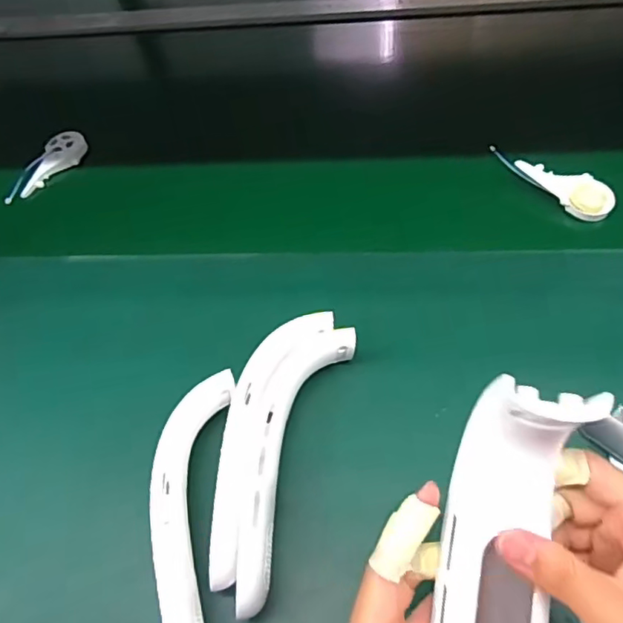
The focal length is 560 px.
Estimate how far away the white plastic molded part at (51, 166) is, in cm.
62.8
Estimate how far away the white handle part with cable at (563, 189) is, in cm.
55.1
